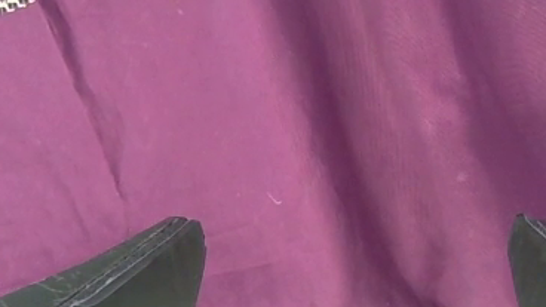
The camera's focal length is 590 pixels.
### Any cloth in view?
Yes.

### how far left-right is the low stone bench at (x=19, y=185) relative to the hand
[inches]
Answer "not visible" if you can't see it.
not visible

